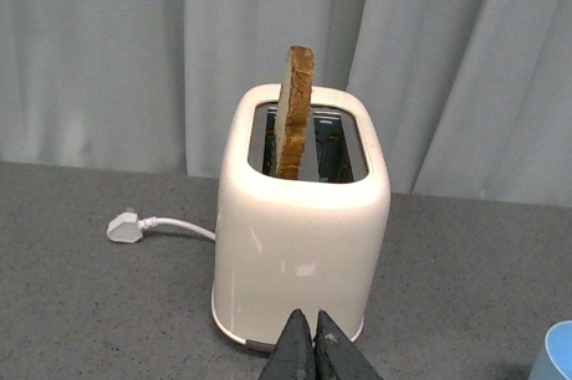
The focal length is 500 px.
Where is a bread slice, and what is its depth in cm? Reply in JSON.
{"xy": [300, 63], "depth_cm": 34.5}
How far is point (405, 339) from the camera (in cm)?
46.0
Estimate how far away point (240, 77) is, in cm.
59.9
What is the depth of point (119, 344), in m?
0.432
